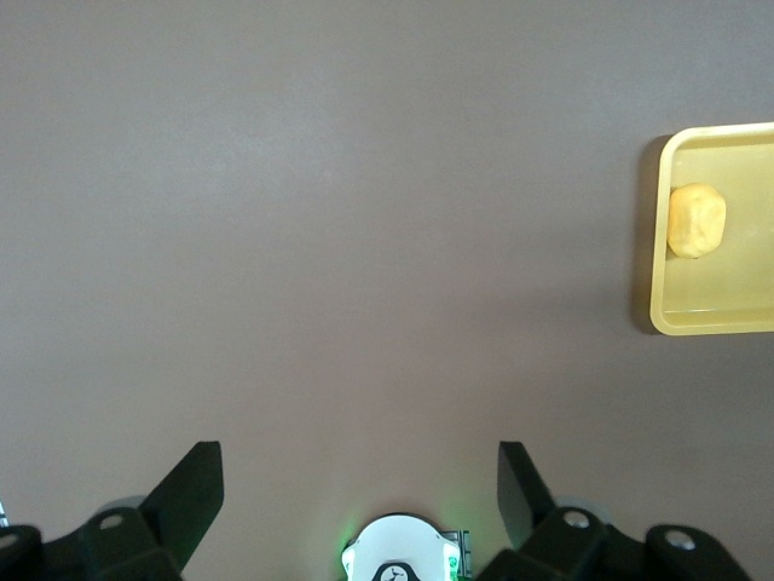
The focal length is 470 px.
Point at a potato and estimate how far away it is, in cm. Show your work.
Pixel: (698, 220)
Edge pixels: (694, 257), (699, 183)
Size in pixels = √((699 - 694)² + (257 - 183)²) = 74 px
Physical size ≈ 9.2 cm
Distance = focal length · physical size / size in pixels = 470 · 9.2 / 74 = 58.4 cm
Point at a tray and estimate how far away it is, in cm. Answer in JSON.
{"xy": [721, 321], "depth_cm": 61.8}
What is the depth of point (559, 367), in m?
0.657
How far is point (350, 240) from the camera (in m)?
0.633
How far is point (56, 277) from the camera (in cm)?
66.8
